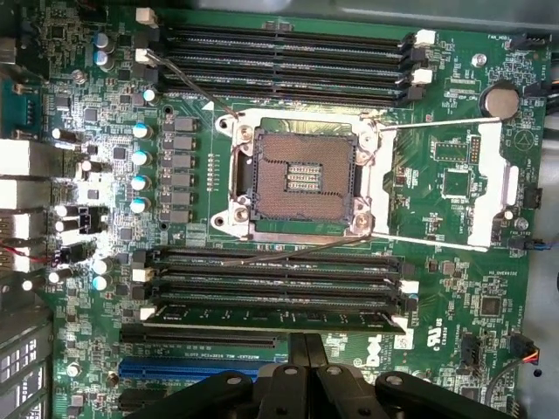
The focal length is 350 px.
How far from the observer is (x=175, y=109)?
19.7cm

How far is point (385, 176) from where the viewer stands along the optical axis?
192 millimetres

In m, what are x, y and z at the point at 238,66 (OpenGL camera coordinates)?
(-0.022, 0.083, -0.192)

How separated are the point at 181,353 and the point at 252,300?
54mm

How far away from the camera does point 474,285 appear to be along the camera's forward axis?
8.24 inches

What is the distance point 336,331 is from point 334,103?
0.127 metres

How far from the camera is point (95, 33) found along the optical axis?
0.192 meters

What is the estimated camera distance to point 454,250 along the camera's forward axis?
207mm

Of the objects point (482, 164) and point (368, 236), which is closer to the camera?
point (482, 164)

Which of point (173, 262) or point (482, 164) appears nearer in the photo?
point (482, 164)

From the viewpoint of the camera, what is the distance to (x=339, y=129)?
0.200 m

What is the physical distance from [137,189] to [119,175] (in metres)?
0.018

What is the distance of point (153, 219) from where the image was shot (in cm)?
20.0

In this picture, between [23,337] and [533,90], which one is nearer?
[23,337]

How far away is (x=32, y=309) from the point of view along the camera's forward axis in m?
0.199

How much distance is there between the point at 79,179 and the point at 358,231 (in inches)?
6.40

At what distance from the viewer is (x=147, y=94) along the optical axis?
0.613ft

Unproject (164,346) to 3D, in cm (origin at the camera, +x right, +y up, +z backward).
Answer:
(-6.9, -8.0, -20.6)

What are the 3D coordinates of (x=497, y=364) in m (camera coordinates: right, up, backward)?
(0.137, -0.095, -0.213)

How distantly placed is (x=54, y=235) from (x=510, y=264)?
0.899ft

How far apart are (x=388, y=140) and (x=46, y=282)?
0.702 ft
